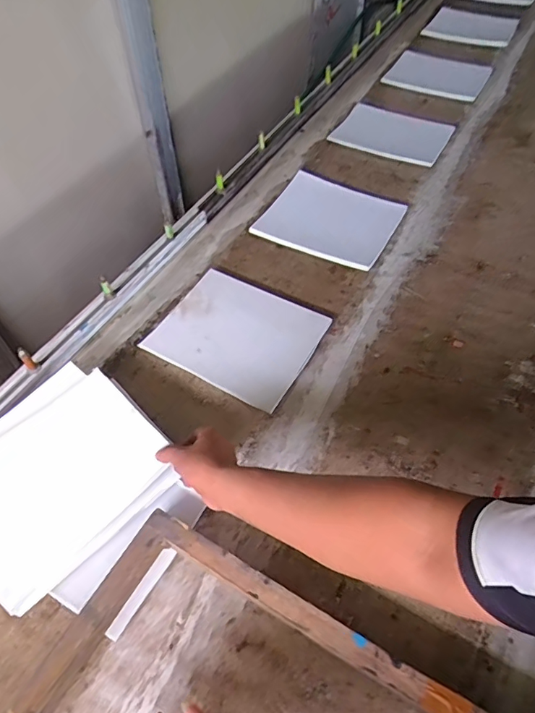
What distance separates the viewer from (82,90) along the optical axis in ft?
3.528

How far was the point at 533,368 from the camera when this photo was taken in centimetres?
78.0

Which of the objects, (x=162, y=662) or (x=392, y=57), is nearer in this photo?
(x=162, y=662)

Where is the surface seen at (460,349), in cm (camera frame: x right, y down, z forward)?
(32.3, -1.2, 80.3)

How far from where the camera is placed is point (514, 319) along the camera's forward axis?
835mm

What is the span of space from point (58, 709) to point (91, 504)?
224mm

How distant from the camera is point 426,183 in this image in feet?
3.450

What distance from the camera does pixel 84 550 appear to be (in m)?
0.617

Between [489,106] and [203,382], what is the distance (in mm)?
998

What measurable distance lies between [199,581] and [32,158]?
982 millimetres

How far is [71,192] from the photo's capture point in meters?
1.176

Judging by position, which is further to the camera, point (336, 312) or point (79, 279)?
point (79, 279)

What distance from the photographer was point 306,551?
48.1cm

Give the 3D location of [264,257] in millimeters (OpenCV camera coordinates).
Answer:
(-6, -198, 956)

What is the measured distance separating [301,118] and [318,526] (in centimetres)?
102.1

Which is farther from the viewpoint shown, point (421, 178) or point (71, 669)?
point (421, 178)

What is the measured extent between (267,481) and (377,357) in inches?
14.60

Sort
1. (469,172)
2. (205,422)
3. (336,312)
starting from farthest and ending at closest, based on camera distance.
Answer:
(469,172), (336,312), (205,422)

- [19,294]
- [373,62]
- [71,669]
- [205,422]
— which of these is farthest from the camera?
[373,62]

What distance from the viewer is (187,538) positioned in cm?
60.2

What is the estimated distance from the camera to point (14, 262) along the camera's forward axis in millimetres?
1146

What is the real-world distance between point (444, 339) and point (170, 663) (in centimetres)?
62.3

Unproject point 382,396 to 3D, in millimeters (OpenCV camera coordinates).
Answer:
(184, 64, 764)
